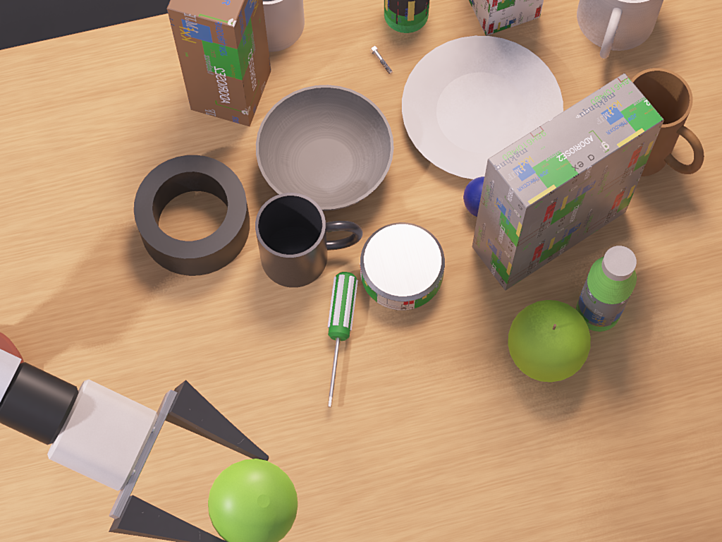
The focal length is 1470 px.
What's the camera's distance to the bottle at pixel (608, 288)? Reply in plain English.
The z-distance from the camera to the bottle at pixel (608, 288) is 138 cm.
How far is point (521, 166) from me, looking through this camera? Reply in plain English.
The range from the camera to point (521, 166) is 131 cm.
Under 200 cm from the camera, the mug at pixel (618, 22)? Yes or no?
Yes.
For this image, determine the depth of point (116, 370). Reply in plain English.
Looking through the camera, point (116, 370) is about 146 cm away.
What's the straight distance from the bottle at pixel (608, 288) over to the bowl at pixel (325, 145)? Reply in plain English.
Measured in 3D, the distance from the bottle at pixel (608, 288) to the bowl at pixel (325, 145) is 35 cm.
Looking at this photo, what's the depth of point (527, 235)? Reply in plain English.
The estimated depth of point (527, 235) from the camera is 137 cm.
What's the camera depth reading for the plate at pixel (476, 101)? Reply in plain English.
The z-distance from the camera to the plate at pixel (476, 101) is 157 cm.
